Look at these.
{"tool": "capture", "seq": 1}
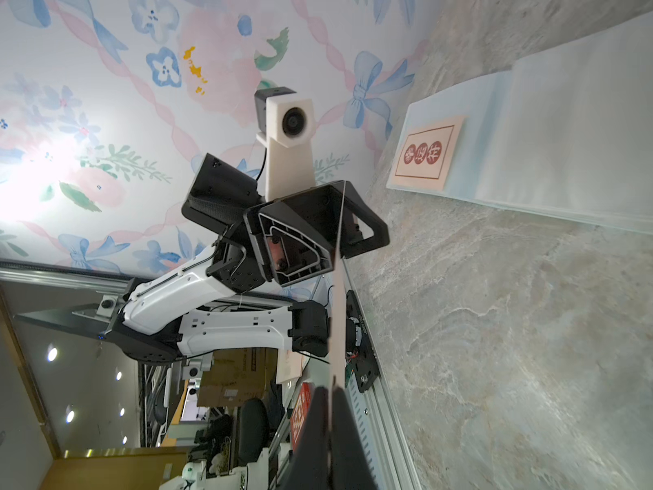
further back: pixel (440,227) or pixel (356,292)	Pixel (356,292)
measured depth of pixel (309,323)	51.0 cm
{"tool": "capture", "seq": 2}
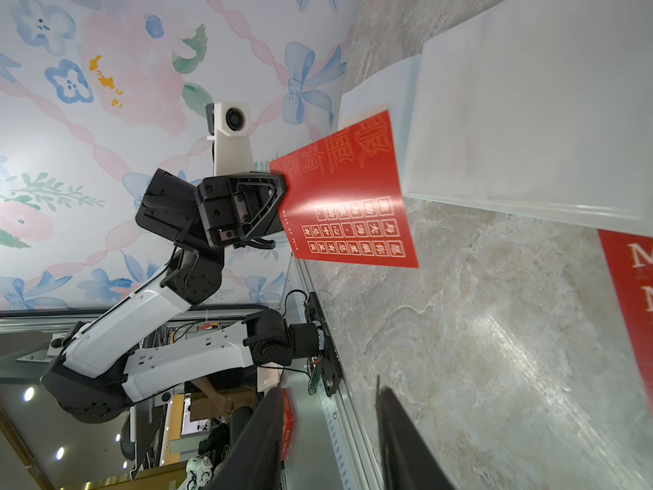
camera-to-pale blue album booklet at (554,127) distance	18.5 cm
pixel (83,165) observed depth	55.0 cm
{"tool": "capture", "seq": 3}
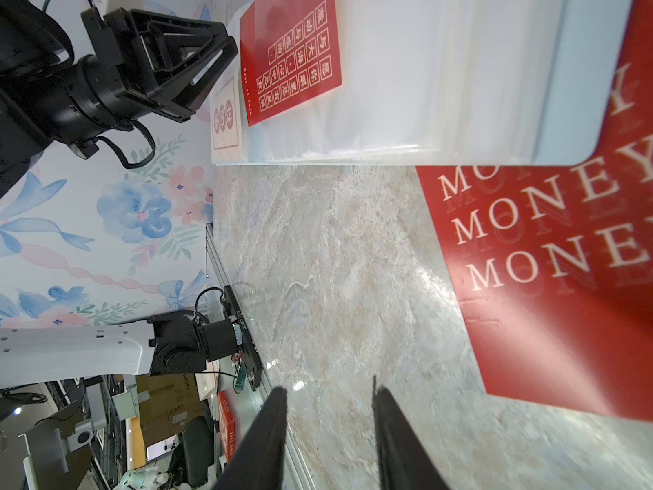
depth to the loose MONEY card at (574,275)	10.0 cm
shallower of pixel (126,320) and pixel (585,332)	Pixel (585,332)
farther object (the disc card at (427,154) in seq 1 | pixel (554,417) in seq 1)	The disc card at (427,154) in seq 1
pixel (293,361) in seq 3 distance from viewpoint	34.3 cm
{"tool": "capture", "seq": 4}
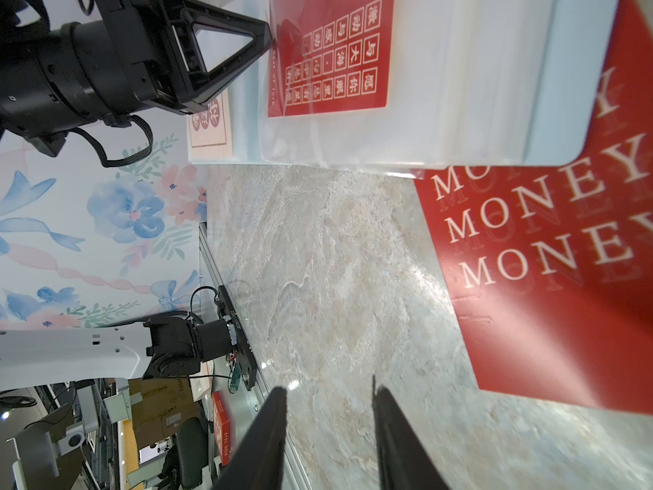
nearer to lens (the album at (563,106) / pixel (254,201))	The album at (563,106)
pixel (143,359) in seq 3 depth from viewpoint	42.2 cm
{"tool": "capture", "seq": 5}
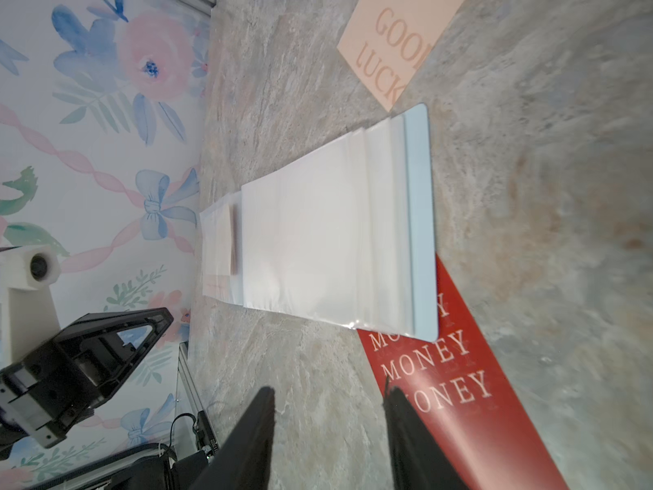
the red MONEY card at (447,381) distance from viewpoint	16.8 cm
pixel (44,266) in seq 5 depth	24.0 cm
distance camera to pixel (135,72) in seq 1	52.4 cm
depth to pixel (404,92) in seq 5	19.3 cm
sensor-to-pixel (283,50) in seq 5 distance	31.9 cm
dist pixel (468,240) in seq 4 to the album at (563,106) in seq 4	6.0 cm
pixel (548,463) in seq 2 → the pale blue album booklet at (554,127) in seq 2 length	21.5 cm
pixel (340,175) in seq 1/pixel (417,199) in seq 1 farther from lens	Pixel (340,175) in seq 1
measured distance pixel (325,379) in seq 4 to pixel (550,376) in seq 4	19.9 cm
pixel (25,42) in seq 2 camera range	44.1 cm
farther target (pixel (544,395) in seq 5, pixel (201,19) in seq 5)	Pixel (201,19) in seq 5
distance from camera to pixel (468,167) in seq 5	15.9 cm
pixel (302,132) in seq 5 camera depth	29.2 cm
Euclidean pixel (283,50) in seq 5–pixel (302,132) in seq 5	10.6 cm
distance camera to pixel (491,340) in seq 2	22.4 cm
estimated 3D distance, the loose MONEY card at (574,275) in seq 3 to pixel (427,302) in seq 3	7.1 cm
